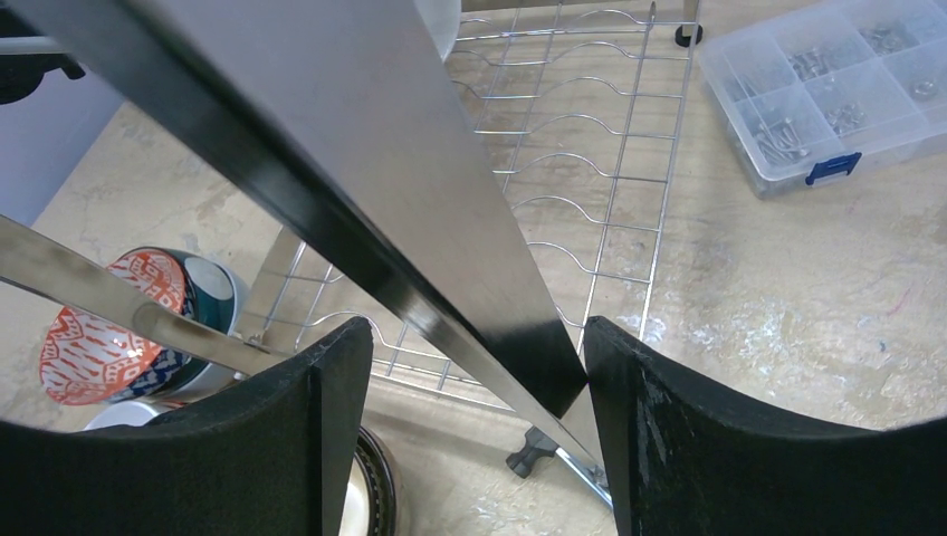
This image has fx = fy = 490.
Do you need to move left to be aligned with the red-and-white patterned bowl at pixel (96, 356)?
Yes.
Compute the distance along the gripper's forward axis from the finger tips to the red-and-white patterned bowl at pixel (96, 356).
101 mm.
